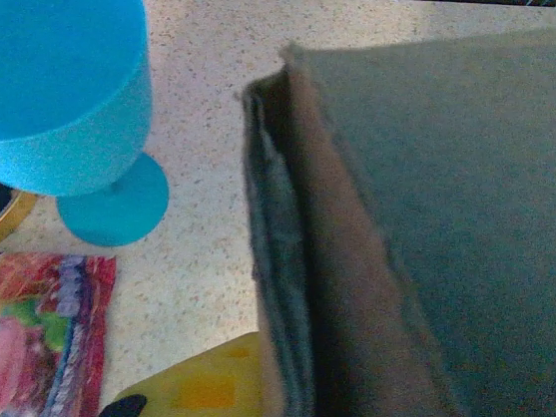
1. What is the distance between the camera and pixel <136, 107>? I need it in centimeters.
It's roughly 13.9 cm from the lens.
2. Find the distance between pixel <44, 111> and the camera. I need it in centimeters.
It's roughly 12.2 cm from the lens.
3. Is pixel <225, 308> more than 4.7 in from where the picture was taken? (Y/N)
Y
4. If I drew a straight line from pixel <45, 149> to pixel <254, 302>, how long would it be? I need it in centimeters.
Straight line: 17.7 cm.
